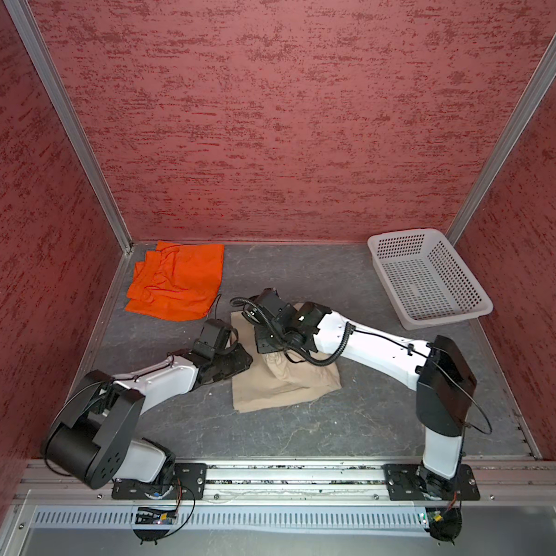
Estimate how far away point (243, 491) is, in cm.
74.4
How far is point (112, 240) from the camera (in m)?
1.202
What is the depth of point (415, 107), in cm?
88.6
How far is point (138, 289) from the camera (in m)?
1.054
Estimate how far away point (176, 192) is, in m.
1.101
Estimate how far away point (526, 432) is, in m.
0.877
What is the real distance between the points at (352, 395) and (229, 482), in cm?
37.0
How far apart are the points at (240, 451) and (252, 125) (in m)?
0.840
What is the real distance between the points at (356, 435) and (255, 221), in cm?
74.1
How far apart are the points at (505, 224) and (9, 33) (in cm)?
132.6
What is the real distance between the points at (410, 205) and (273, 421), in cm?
81.7
